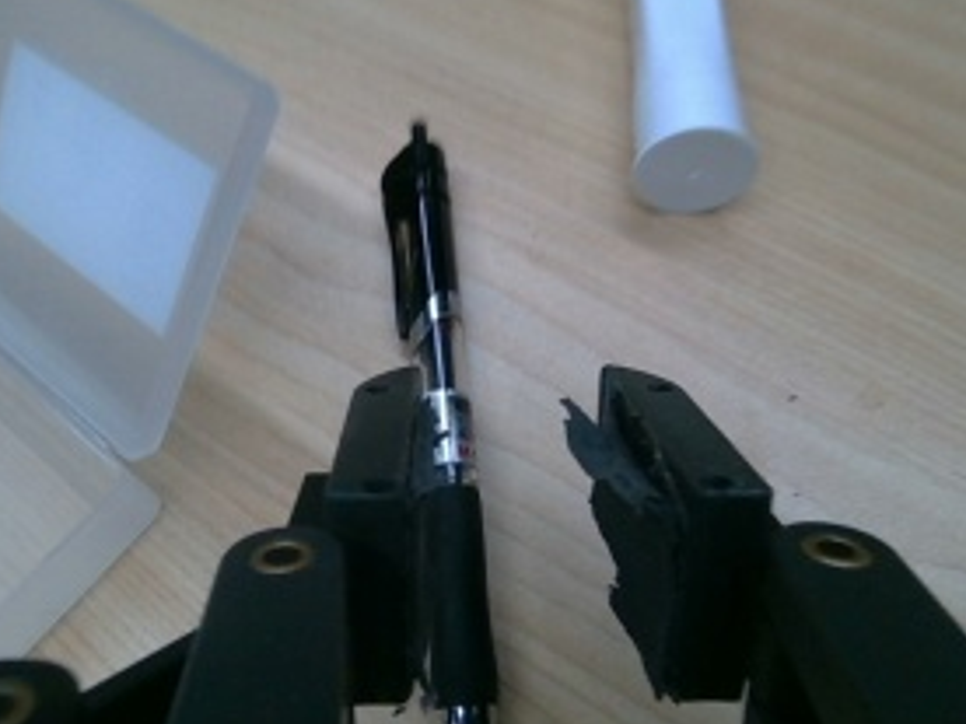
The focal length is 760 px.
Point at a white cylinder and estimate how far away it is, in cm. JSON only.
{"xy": [691, 141], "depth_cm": 16.2}
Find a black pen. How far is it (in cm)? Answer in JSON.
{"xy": [456, 645], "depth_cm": 12.7}
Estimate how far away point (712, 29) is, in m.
0.177
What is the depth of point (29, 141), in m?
0.144
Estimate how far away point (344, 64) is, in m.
0.209
